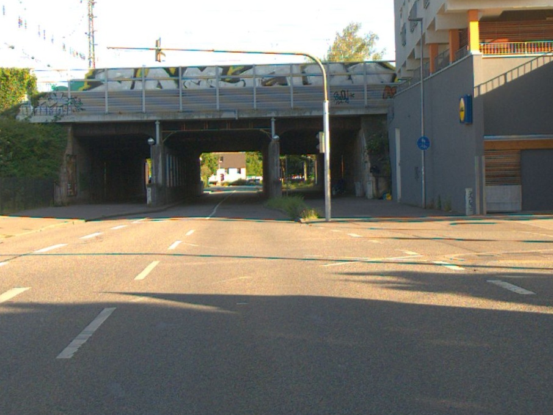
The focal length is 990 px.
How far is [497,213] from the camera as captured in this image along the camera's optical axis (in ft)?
117

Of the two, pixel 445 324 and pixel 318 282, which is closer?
pixel 445 324

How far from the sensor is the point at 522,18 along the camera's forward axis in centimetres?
3898

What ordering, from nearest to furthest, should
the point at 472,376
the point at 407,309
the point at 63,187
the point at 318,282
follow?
the point at 472,376, the point at 407,309, the point at 318,282, the point at 63,187

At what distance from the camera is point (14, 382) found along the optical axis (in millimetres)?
7672

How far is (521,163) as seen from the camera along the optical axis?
36.7 metres

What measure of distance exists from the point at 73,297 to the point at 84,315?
1.93 metres

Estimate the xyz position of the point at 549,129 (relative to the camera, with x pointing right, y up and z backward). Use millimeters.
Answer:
(10092, 2771, -36575)

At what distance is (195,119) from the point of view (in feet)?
218

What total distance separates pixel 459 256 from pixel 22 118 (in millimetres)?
52830

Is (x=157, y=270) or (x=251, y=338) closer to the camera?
(x=251, y=338)

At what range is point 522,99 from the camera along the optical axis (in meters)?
36.6

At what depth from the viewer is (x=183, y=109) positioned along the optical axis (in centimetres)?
6651

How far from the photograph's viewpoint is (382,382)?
7529mm

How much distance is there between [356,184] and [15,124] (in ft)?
77.7

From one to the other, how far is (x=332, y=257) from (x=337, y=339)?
29.1ft

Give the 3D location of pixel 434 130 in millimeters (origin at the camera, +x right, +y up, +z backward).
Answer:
(6926, 3220, -43189)

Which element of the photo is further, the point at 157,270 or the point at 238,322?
the point at 157,270

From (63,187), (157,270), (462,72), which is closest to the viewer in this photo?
(157,270)

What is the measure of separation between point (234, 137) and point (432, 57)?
116ft

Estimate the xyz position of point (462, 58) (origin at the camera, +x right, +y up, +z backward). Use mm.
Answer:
(7202, 5466, -38092)

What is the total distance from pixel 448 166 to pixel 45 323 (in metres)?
31.6

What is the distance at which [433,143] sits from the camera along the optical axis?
43597mm
